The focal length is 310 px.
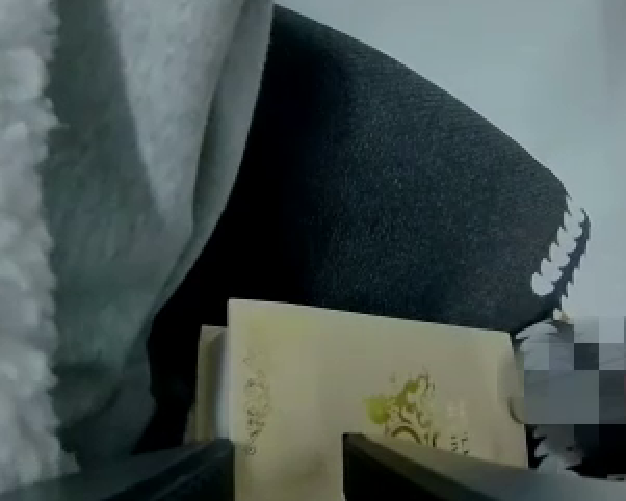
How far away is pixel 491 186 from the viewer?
0.853 ft

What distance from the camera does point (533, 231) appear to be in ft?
0.909

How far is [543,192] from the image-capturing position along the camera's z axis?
0.273 meters

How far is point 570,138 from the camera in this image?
309mm
